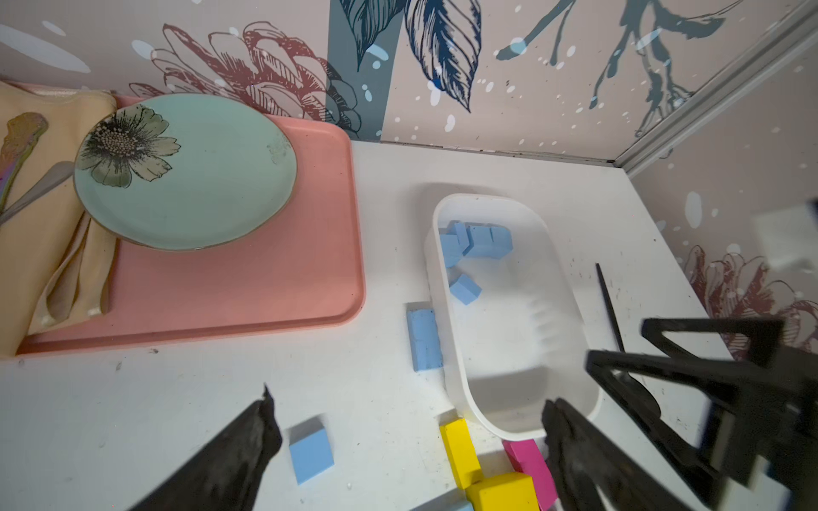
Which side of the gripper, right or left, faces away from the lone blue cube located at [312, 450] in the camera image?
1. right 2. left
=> 1.
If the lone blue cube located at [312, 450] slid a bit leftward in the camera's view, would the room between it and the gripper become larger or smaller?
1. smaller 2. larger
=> 2.
